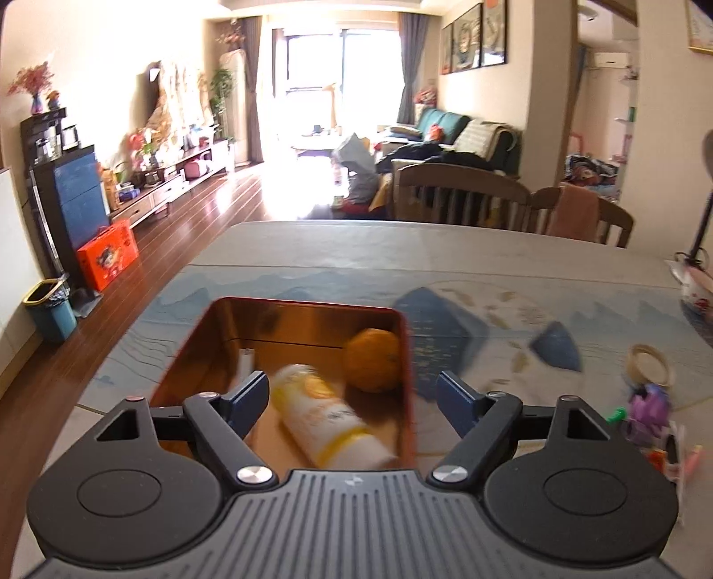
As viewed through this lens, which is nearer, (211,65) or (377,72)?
(211,65)

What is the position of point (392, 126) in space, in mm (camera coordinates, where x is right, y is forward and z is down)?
(490, 3761, -2138)

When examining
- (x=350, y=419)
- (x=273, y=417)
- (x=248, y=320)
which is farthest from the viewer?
(x=248, y=320)

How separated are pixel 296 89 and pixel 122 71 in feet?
9.16

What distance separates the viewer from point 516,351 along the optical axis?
339 millimetres

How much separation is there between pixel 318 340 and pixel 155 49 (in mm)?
3669

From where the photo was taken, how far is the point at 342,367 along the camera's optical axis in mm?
314

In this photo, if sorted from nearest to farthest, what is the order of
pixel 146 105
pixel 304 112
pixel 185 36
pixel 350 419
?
1. pixel 350 419
2. pixel 146 105
3. pixel 185 36
4. pixel 304 112

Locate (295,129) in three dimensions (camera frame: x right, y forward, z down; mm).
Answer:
(-847, 4408, -2466)

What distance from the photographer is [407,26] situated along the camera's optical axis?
3.28 metres

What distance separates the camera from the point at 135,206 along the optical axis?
2150 millimetres

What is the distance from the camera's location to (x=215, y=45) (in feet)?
10.66

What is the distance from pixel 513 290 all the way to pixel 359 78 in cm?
464.1

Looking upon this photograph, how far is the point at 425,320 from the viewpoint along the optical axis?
0.39 m

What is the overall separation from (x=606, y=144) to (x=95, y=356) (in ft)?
18.93

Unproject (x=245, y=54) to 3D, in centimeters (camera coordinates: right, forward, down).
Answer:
(-146.2, 345.4, -329.4)

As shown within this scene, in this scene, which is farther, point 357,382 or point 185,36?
point 185,36

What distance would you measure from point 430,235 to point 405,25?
14.492 feet

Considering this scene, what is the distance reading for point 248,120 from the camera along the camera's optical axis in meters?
4.03

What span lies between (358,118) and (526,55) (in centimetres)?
312.2

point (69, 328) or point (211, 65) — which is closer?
point (69, 328)

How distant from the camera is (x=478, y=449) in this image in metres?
0.07

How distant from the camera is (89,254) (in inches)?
60.61
